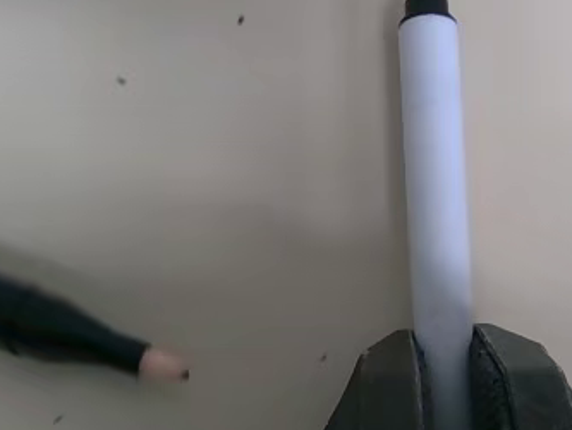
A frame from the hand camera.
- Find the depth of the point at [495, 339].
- 85mm.
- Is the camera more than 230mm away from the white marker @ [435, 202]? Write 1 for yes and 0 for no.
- 0
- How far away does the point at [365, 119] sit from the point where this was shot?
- 110mm.
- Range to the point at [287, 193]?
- 107mm.
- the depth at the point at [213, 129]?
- 110mm.
